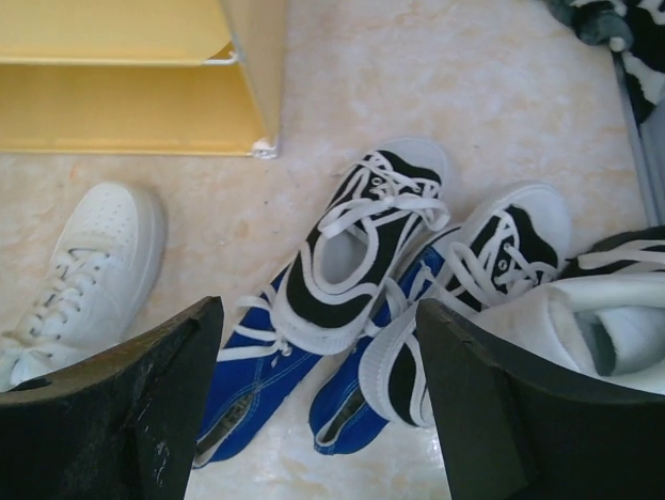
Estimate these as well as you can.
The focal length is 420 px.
range the spot at pixel (x=52, y=225) to the spot at pixel (x=321, y=265) (centimetres) = 33
the spot at pixel (x=635, y=352) depth value (centimetres) = 24
sensor-to-spot at pixel (x=592, y=331) distance (centimetres) = 26
farther-by the spot at pixel (x=321, y=265) vs the spot at pixel (x=180, y=433) (centimetres) = 18
